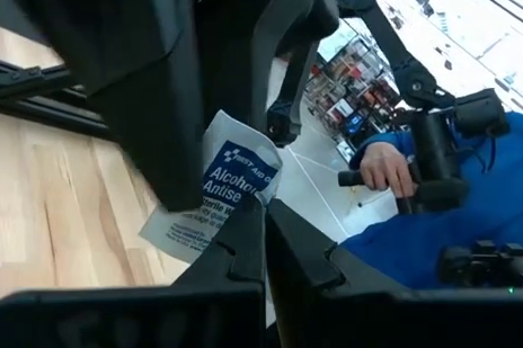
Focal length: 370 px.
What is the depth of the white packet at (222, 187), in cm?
11.1
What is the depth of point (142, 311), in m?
0.036
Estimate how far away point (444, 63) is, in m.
3.539
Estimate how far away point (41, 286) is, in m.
0.314
